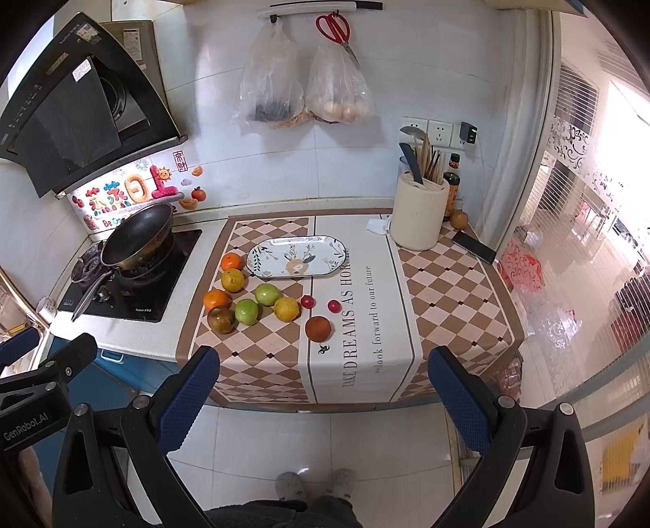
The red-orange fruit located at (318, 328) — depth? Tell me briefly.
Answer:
The red-orange fruit located at (318, 328) sits about 51.0cm away.
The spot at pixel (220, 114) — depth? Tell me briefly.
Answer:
The spot at pixel (220, 114) sits about 59.6cm away.
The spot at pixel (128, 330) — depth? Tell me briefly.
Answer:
The spot at pixel (128, 330) sits about 55.7cm away.
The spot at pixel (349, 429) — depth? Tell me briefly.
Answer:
The spot at pixel (349, 429) sits about 103.5cm away.
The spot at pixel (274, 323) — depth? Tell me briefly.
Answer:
The spot at pixel (274, 323) sits about 56.9cm away.
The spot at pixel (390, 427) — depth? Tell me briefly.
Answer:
The spot at pixel (390, 427) sits about 102.7cm away.
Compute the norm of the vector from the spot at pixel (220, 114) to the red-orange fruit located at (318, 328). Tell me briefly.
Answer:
Around 67.2cm, point to point.
